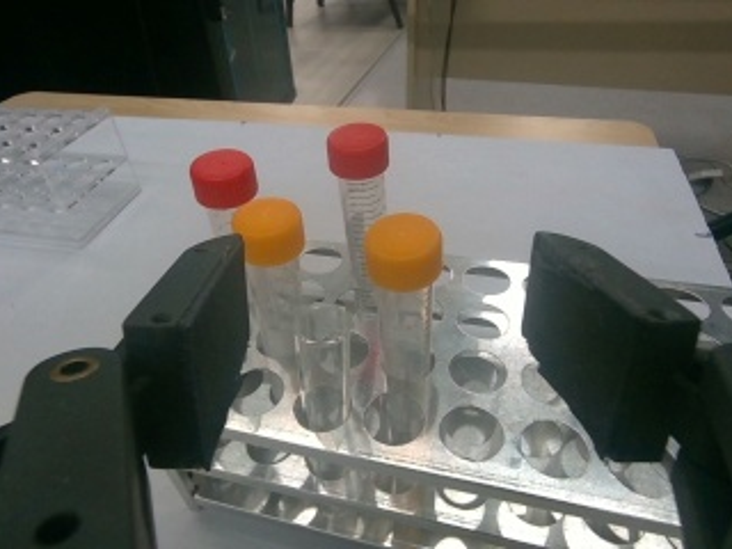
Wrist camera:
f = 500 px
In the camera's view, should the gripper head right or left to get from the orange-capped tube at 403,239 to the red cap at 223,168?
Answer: left
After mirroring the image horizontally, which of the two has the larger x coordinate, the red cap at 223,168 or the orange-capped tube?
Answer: the red cap
